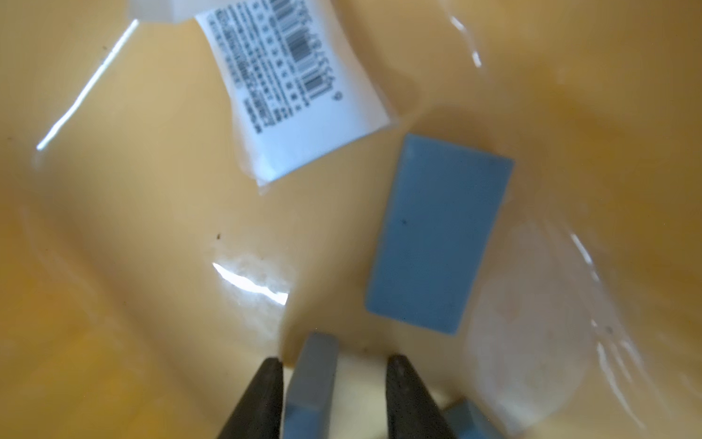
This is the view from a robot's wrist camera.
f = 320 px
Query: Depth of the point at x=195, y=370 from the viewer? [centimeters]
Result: I'd say 10.7 cm.
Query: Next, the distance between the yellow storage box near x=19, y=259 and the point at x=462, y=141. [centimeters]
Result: Best guess: 13.1 cm.
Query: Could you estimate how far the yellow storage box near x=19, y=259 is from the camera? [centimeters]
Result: Around 8.8 cm.
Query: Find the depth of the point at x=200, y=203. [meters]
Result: 0.089 m, roughly.
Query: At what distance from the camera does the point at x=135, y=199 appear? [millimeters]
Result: It's roughly 89 mm from the lens.
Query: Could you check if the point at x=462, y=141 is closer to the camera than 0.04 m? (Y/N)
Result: N
